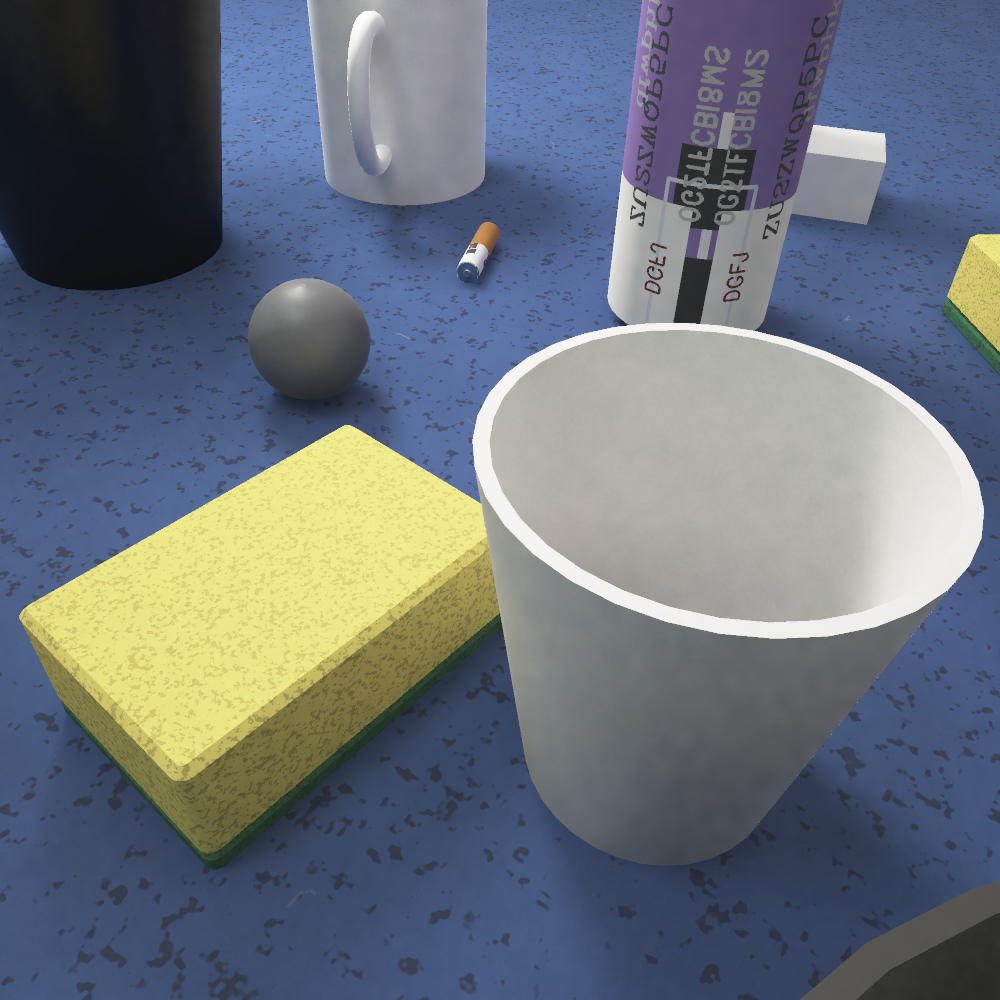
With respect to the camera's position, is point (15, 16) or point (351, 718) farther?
point (15, 16)

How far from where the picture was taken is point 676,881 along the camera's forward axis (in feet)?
0.63

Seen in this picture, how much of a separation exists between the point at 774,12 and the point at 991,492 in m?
0.17

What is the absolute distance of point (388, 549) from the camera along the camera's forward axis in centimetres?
21.2

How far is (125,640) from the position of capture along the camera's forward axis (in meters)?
0.19

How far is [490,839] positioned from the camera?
0.647ft

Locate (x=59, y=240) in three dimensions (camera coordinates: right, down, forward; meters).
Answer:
(-0.182, -0.107, 0.363)

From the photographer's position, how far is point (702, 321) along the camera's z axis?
34.4cm

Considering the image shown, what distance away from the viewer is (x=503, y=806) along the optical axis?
203mm

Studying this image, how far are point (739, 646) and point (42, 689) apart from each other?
0.18 metres

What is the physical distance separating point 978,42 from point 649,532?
2.493ft

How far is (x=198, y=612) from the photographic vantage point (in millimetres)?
195

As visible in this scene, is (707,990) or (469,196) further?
(469,196)

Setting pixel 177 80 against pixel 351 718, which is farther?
pixel 177 80

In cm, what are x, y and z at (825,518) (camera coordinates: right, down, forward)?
(7.0, 0.4, 18.9)

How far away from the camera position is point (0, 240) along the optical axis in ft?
1.36

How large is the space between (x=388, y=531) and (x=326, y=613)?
29 millimetres
